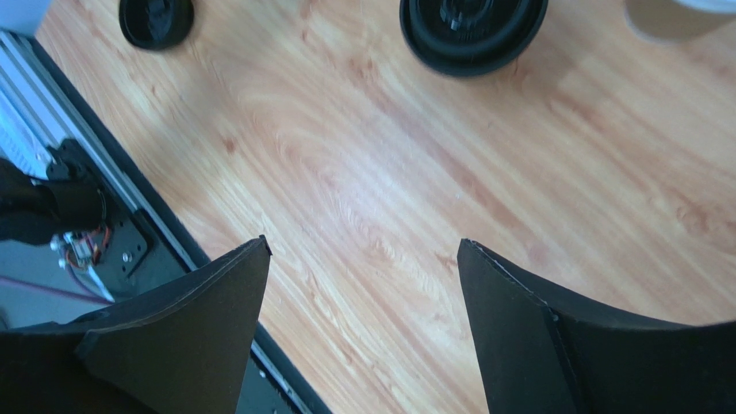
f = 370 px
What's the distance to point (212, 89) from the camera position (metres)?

About 0.412 m

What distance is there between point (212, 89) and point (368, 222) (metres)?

About 0.233 m

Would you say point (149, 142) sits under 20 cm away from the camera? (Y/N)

N

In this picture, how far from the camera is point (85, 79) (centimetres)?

About 48.2 cm

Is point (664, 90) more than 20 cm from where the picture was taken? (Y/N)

Y

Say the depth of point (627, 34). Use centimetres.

About 27.6 cm

